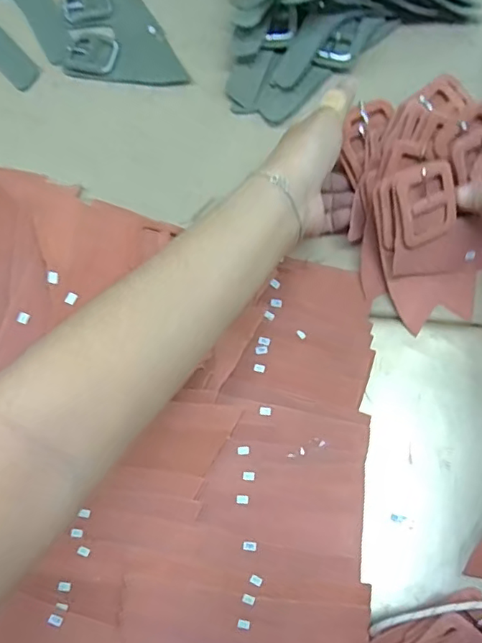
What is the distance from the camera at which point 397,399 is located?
408 millimetres

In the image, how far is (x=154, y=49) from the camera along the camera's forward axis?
54.7 centimetres

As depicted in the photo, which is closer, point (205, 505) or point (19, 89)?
point (205, 505)

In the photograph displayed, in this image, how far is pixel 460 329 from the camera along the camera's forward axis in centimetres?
42.6

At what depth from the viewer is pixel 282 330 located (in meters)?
0.414

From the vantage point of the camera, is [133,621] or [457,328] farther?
[457,328]

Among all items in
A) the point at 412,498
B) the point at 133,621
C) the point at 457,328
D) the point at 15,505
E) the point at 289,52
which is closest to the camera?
the point at 15,505

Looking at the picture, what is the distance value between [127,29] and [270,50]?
145 mm

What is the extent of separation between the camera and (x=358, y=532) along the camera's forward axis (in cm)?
34.7

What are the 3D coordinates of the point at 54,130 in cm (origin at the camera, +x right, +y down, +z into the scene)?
(-17.1, -17.2, 51.4)

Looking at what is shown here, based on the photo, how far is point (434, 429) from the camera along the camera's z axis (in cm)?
39.9

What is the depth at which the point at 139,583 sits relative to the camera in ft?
1.119

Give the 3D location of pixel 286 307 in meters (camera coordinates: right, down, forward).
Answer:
(0.037, -0.009, 0.426)

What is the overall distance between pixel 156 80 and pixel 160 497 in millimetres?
387

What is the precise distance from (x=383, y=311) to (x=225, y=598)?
0.803 feet

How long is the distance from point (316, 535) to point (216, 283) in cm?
18.0

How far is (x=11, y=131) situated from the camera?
0.509m

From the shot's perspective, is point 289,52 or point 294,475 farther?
point 289,52

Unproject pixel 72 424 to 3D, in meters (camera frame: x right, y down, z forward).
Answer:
(-0.074, 0.046, 0.231)

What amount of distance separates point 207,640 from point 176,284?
0.753 ft

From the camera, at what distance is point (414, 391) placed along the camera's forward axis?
410 millimetres

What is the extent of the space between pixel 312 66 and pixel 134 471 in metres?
0.397

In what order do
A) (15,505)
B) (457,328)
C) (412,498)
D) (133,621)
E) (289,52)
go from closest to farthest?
(15,505), (133,621), (412,498), (457,328), (289,52)
